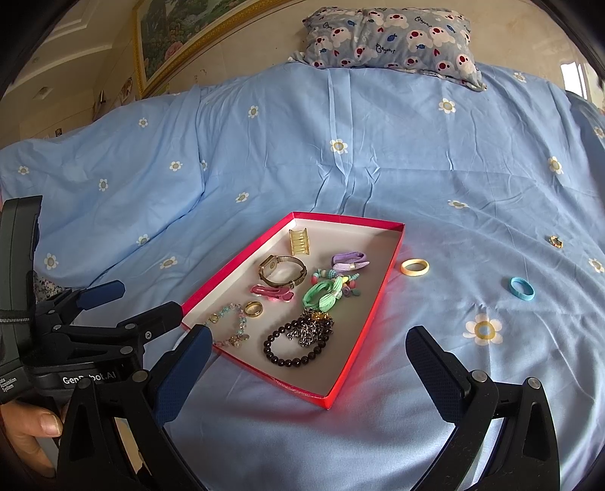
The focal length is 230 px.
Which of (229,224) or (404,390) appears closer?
(404,390)

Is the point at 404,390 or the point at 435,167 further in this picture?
the point at 435,167

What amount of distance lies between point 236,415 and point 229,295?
174 millimetres

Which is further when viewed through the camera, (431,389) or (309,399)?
(309,399)

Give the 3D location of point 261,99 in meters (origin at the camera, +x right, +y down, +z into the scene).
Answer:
(-0.146, -0.510, 0.603)

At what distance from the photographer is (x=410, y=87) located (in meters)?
0.447

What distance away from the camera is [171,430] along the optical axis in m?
0.146

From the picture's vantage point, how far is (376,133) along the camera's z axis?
1.701ft

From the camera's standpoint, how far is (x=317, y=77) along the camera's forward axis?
525 millimetres

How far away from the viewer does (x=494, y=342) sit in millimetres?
163

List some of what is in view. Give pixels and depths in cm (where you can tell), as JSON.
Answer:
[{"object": "bedspread", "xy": [377, 170], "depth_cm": 52.3}, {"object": "yellow hair tie", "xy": [415, 267]}, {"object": "red tray", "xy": [393, 256]}]

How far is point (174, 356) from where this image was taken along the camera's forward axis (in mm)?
73

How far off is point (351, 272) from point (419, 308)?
0.104 meters

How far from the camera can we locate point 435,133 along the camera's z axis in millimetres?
454

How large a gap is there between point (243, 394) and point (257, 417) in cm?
3.0

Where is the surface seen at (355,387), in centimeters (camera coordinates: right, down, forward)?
(3.9, 10.6, 16.8)

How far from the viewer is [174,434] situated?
5.62 inches

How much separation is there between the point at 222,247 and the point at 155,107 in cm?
84.6
